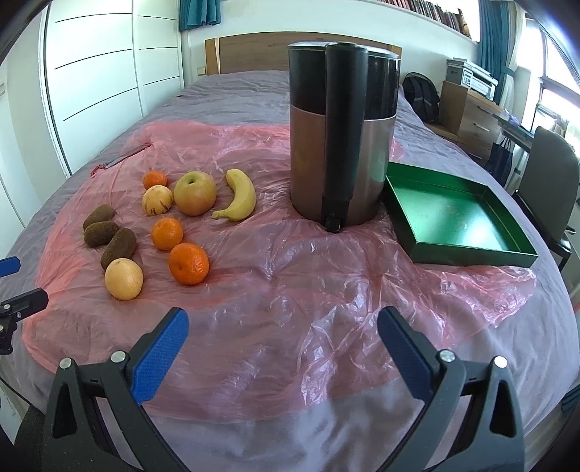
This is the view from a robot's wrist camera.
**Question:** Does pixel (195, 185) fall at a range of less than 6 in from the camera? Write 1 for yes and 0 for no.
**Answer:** 0

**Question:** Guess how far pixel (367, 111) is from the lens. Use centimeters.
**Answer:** 18.5 cm.

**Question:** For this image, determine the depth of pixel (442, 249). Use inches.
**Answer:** 8.3 in.

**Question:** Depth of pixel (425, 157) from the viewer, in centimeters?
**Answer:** 46.2 cm.

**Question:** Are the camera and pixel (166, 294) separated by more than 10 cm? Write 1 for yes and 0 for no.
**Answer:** 1

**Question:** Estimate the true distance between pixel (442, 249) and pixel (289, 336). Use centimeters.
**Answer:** 19.5 cm.

